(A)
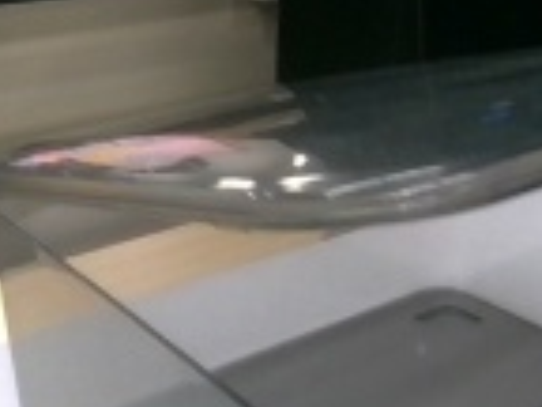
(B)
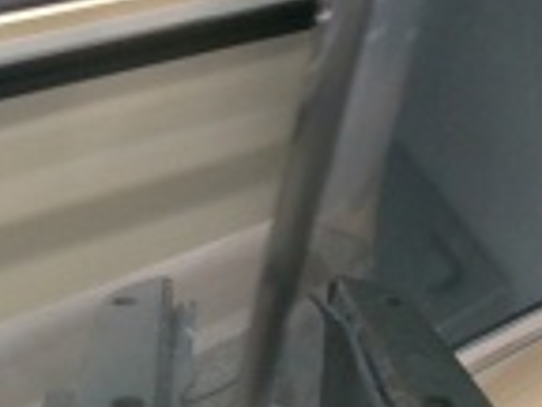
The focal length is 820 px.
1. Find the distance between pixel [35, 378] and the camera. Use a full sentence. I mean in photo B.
Seen from the camera, pixel [35, 378] lies at a depth of 1.60 m.
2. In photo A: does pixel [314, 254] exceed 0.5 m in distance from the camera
no
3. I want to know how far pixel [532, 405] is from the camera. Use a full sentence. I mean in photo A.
The distance between the lens and pixel [532, 405] is 0.31 m.
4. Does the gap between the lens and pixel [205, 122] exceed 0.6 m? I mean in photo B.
yes
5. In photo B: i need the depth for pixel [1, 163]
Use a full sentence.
The camera is separated from pixel [1, 163] by 1.30 m.
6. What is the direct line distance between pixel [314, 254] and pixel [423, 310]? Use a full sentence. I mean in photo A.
The distance separating pixel [314, 254] and pixel [423, 310] is roughly 0.06 m.
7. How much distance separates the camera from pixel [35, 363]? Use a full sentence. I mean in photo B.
Pixel [35, 363] sits 1.65 m from the camera.
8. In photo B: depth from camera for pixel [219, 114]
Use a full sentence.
The range from the camera to pixel [219, 114] is 1.54 m.
